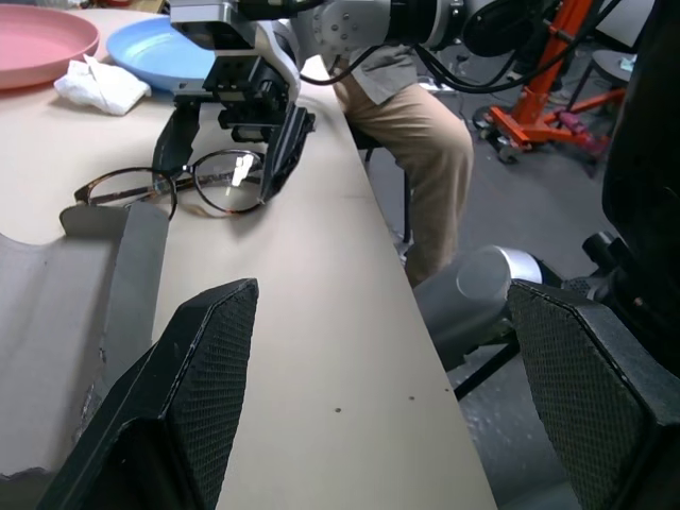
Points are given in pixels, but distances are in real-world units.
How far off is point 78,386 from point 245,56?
22.5 centimetres

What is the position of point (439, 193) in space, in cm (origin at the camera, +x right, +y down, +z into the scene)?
(23.9, -15.4, 102.3)

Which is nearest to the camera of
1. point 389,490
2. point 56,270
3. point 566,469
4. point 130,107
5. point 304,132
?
point 566,469

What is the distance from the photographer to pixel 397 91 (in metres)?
1.019

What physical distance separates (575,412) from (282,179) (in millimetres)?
228

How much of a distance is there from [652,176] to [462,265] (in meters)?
0.244

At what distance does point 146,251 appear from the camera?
22.4cm

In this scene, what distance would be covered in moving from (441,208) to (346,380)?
0.887m

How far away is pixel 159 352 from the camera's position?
68mm

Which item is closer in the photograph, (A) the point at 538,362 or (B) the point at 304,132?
(A) the point at 538,362

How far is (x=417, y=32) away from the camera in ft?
1.132

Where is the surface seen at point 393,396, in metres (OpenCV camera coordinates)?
(0.026, 0.069, 0.206)

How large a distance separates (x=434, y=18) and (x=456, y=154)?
0.656 metres

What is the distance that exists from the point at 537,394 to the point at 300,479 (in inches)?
4.79

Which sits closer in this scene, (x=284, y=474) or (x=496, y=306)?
(x=284, y=474)

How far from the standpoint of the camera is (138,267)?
213mm

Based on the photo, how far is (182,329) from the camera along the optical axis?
7.3 cm

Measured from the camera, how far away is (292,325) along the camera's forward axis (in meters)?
0.231

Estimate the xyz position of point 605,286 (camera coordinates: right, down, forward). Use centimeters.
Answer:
(20.5, 2.3, 32.3)

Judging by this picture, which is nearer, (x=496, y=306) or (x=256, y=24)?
(x=256, y=24)

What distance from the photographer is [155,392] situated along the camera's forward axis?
61mm

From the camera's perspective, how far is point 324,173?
34.1 centimetres

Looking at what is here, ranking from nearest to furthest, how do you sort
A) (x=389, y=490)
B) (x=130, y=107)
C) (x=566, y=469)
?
(x=566, y=469)
(x=389, y=490)
(x=130, y=107)
